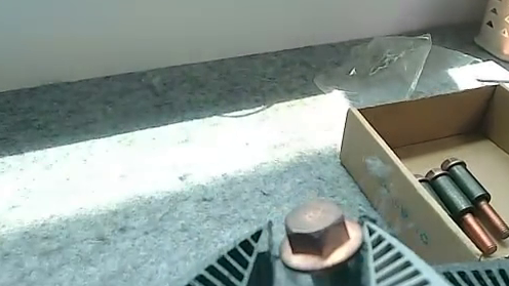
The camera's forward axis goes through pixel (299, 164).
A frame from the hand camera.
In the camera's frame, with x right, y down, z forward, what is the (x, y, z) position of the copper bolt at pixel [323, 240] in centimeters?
(0.6, 1.8, 10.6)
